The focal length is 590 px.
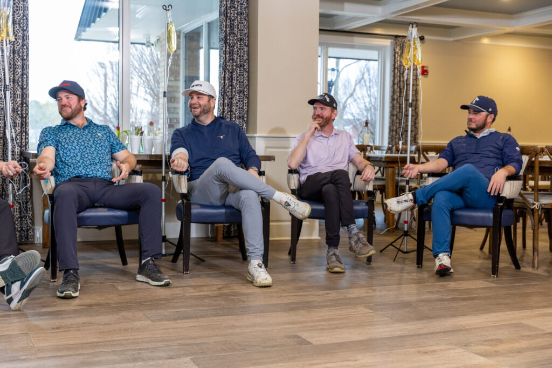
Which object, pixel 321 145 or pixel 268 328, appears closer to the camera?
pixel 268 328

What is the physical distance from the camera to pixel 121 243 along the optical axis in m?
3.87

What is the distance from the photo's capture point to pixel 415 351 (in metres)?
2.27

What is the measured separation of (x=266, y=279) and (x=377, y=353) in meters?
1.17

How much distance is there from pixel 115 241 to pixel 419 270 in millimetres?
2485

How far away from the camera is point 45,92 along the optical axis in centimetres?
480

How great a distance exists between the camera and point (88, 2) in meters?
4.88

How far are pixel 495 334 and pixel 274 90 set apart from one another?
9.89 ft

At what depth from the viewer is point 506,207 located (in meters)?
3.78

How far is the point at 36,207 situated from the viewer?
4742 millimetres

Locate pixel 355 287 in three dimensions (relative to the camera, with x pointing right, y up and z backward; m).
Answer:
(0.45, -0.59, -3.35)

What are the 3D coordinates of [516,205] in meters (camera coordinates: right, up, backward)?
(1.75, -0.16, -4.30)

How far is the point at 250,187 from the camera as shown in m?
3.55

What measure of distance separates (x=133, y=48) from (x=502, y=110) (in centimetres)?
701

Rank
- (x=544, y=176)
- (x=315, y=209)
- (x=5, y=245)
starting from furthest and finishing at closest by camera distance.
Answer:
1. (x=544, y=176)
2. (x=315, y=209)
3. (x=5, y=245)

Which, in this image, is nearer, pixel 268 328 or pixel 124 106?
pixel 268 328

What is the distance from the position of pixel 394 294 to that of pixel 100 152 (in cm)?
193

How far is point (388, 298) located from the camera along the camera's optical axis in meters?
3.11

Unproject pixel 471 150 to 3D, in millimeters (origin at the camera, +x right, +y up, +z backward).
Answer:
(1353, 233, -4090)

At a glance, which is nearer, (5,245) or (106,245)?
(5,245)

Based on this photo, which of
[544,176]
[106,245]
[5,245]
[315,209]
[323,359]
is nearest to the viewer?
[323,359]

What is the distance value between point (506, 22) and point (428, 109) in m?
1.70

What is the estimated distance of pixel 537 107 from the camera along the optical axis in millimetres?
10180
